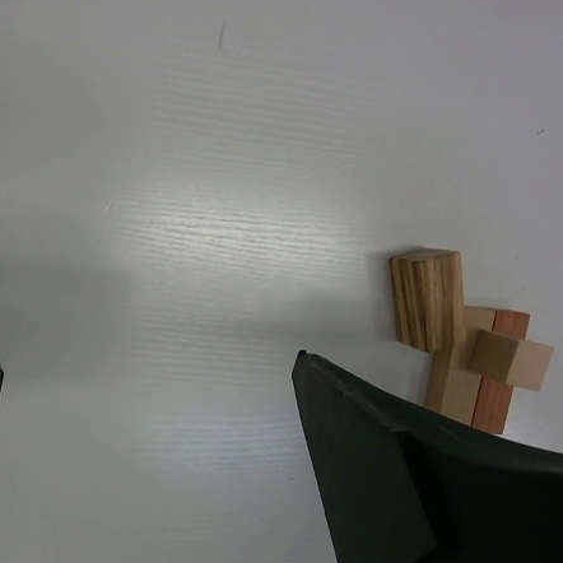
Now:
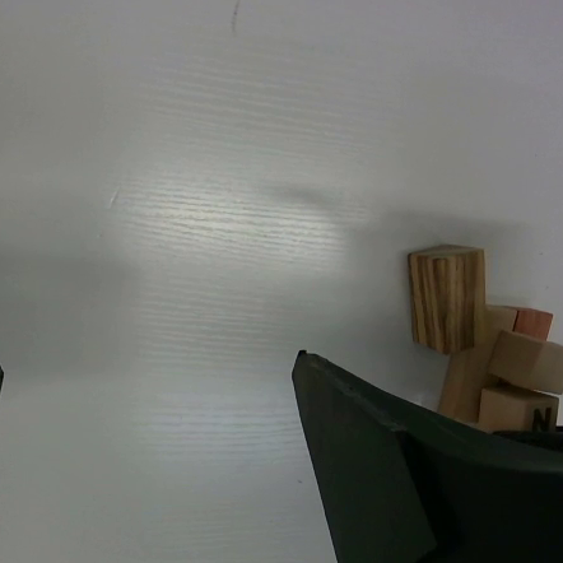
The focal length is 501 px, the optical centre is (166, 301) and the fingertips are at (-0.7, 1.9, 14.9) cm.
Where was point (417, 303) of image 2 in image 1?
[399, 304]
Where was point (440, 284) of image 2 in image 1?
[420, 286]
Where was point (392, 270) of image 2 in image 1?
[375, 273]
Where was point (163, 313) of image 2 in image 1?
[157, 315]
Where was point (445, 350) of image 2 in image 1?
[426, 349]
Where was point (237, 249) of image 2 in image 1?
[227, 253]
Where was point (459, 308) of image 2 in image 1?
[438, 309]
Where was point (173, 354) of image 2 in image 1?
[167, 355]
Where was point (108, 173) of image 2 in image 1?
[104, 183]
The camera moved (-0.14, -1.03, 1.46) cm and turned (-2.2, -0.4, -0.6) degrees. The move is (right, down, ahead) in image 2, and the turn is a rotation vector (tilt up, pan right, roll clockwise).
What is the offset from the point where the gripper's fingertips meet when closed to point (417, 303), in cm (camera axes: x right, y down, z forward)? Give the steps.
Match in image 1: (399, 304)
Lens distortion: small
Without the rotation = (399, 304) rotated by (2.2, 0.4, 0.6) degrees = (403, 287)
Shift in y = 287 − 303 = -16 px
Pixels from centre = 287 − 301 = -14 px
Depth = (focal length × move down − pixels from centre × move ahead) / shift = (501 × (-1.03) − (-14) × 1.46) / (-16) = (-516.03 − (-20.44)) / (-16) = -495.59 / (-16) = 31.0 cm
Right of the camera ≈ 15.7 cm
Down from the camera ≈ 0.1 cm
Offset = (right, down, depth) − fingertips = (15.7, 0.1, 31.0) − (-0.7, 1.9, 14.9) = (16.4, -1.8, 16.1) cm
Between the fingers? no
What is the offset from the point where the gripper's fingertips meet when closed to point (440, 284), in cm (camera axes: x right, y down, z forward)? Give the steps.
Match in image 1: (420, 286)
Lens distortion: small
Without the rotation = (420, 286) rotated by (2.2, 0.4, 0.6) degrees = (425, 269)
Shift in x = 425 − 440 = -15 px
Pixels from centre = 425 − 166 = 259 px
Depth = (focal length × move right − pixels from centre × move ahead) / shift = (501 × (-0.14) − 259 × 1.46) / (-15) = (-70.14 − 378.14) / (-15) = -448.28 / (-15) = 29.9 cm
Right of the camera = (x − centre x) × depth / focal length = (440 − 166) × 29.9 / 501 = 16.4 cm
Down from the camera = (y − centre y) × depth / focal length = (284 − 301) × 29.9 / 501 = -1.0 cm
Offset = (right, down, depth) − fingertips = (16.4, -1.0, 29.9) − (-0.7, 1.9, 14.9) = (17.1, -2.9, 15.0) cm
Between the fingers? no
